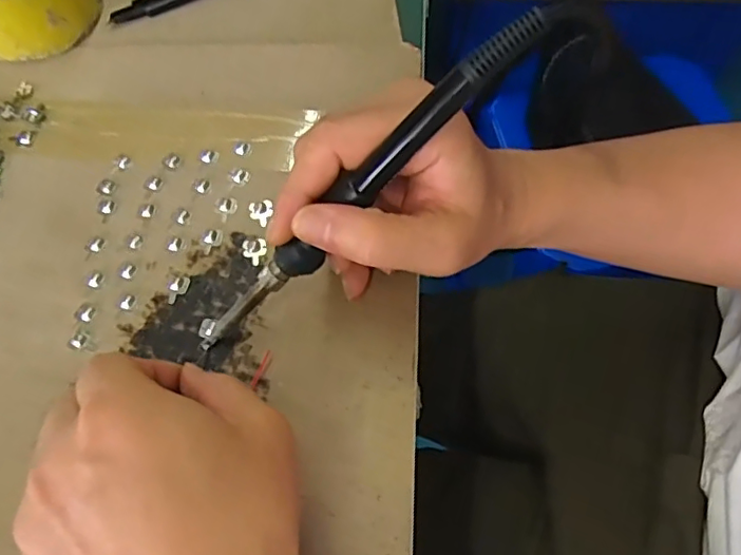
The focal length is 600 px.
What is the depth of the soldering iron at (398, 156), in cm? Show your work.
Edge pixels: (199, 334), (576, 0)
True span across the line of sight ≈ 20.9 cm
Span in the image = √((576 - 199)² + (334 - 0)²) = 504 px
Depth = focal length · true span / span in the image = 600 · 20.9 / 504 = 24.9 cm
